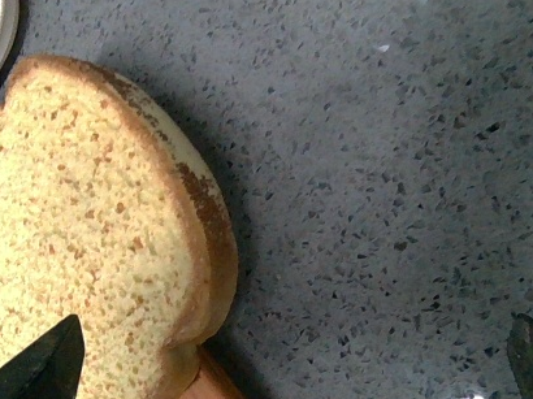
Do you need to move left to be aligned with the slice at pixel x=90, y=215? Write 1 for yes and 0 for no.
1
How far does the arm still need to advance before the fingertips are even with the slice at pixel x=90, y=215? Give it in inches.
2.0 inches
